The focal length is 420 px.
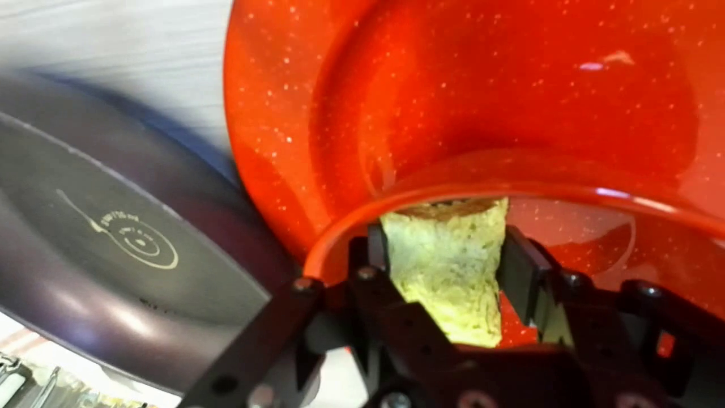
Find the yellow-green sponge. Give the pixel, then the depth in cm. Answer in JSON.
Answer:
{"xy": [450, 277], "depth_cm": 15.5}

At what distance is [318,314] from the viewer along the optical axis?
0.372 feet

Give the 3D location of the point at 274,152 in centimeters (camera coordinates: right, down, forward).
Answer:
(-3.9, -2.3, 18.5)

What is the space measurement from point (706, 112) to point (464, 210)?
0.268 ft

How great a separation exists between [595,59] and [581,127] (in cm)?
2.6

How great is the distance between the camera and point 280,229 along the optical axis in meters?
0.219

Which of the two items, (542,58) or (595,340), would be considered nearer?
(595,340)

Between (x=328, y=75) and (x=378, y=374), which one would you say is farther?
(x=328, y=75)

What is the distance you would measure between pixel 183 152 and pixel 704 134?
0.210 meters

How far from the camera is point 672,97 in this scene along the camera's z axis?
0.134 metres

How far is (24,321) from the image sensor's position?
0.341m

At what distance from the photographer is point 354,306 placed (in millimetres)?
118

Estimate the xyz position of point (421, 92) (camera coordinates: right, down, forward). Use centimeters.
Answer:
(2.3, -4.3, 15.9)

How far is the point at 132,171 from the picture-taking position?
171 mm

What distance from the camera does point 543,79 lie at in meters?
0.142

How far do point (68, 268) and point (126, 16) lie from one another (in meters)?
0.272

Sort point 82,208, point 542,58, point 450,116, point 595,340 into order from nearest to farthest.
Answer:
point 595,340, point 542,58, point 450,116, point 82,208

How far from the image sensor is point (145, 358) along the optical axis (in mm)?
376
